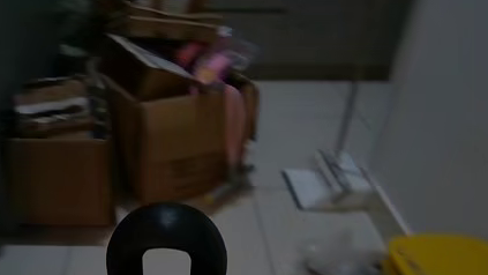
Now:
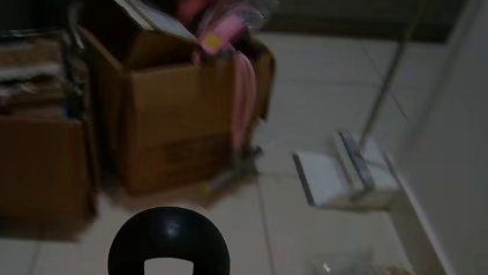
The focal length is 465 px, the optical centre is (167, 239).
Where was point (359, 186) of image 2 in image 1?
[338, 189]
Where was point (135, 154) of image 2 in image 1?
[148, 170]
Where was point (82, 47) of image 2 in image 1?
[102, 88]
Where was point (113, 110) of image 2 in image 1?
[129, 135]
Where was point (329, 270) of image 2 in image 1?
[315, 249]
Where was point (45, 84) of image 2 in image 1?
[76, 113]
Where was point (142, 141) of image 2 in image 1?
[153, 159]
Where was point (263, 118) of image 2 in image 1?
[253, 139]
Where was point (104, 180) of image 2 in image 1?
[122, 197]
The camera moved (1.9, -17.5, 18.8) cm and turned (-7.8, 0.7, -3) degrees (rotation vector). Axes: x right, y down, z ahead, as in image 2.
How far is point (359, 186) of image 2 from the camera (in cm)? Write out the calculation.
Match in image 1: (338, 189)
Lens distortion: small
Corrected for the turn = (338, 189) rotated by (7.8, -0.7, 3) degrees = (340, 133)
Disparity in y = 133 − 186 = -53 px
Pixels from centre = 133 − 239 = -106 px
Depth = (focal length × move down − pixels from centre × move ahead) ÷ disparity = (465 × (-17.5) − (-106) × 18.8) ÷ (-53) = (-8137.5 − (-1992.8)) ÷ (-53) = -6144.7 ÷ (-53) = 115.9 cm
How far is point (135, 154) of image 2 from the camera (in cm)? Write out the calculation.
Match in image 1: (148, 170)
Lens distortion: small
Corrected for the turn = (148, 170) rotated by (7.8, -0.7, 3) degrees = (147, 102)
Disparity in y = 102 − 154 = -52 px
Pixels from centre = 102 − 239 = -137 px
Depth = (focal length × move down − pixels from centre × move ahead) ÷ disparity = (465 × (-17.5) − (-137) × 18.8) ÷ (-52) = (-8137.5 − (-2575.6)) ÷ (-52) = -5561.9 ÷ (-52) = 107.0 cm
